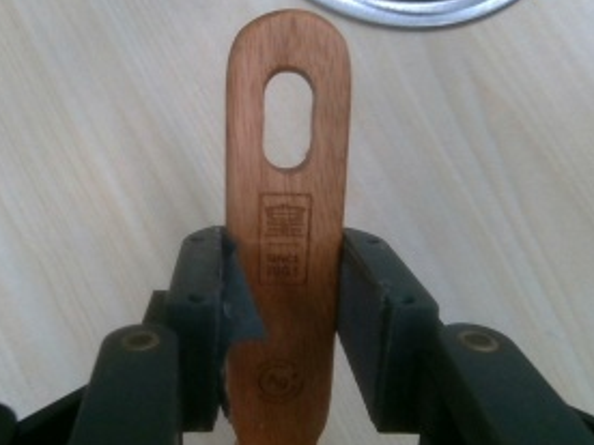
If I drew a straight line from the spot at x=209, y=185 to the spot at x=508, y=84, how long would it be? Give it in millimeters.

about 124 mm

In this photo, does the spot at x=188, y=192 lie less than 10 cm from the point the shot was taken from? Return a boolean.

false

